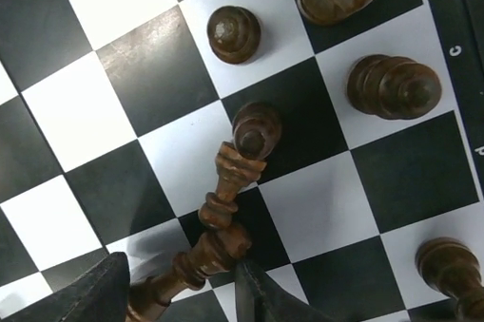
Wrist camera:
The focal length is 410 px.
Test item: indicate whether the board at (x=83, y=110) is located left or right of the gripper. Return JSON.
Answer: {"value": "left"}
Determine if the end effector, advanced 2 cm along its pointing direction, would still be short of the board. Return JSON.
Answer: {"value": true}
